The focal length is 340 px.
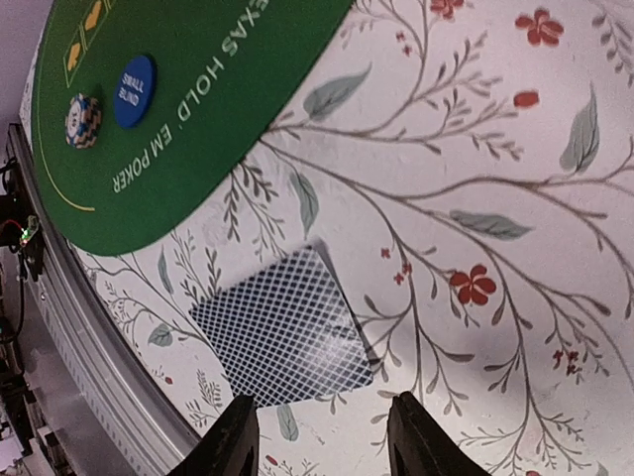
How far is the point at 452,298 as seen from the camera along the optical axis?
0.11 metres

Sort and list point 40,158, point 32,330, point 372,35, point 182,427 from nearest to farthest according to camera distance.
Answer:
point 372,35 < point 182,427 < point 40,158 < point 32,330

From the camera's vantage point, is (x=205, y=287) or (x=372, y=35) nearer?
(x=372, y=35)

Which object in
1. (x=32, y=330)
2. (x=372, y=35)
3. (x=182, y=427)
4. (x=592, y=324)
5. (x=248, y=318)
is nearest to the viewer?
(x=592, y=324)

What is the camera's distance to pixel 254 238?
0.15 metres

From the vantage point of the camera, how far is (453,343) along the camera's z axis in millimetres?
113

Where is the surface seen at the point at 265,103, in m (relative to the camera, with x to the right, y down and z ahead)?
(-0.023, -0.057, 0.137)

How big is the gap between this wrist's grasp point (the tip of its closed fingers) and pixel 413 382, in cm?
4.5

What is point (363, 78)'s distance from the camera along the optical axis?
4.66 inches

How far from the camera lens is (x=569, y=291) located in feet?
0.30

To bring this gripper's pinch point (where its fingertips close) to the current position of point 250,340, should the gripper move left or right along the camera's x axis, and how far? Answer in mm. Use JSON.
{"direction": "left", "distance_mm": 35}

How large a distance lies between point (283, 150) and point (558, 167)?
105 mm

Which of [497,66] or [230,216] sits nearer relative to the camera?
[497,66]

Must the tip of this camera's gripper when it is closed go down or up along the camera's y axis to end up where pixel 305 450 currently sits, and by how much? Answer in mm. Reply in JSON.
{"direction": "down", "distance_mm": 58}

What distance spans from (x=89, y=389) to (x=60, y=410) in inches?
8.88

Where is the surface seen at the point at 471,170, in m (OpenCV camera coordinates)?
(0.051, -0.022, 0.104)

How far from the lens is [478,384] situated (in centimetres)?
10.9

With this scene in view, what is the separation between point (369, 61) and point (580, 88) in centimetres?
7.8

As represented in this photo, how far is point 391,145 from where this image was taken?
0.12 meters

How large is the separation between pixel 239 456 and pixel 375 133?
0.11 metres

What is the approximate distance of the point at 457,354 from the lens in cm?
11.2

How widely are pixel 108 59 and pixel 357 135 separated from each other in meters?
0.22

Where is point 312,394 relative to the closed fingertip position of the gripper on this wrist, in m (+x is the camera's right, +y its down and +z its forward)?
(-0.004, 0.019, 0.048)

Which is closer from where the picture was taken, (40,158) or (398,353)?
(398,353)

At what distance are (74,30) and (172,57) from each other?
0.21 meters

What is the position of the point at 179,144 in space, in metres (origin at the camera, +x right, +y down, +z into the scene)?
(-0.073, -0.048, 0.164)

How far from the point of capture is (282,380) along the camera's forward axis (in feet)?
0.48
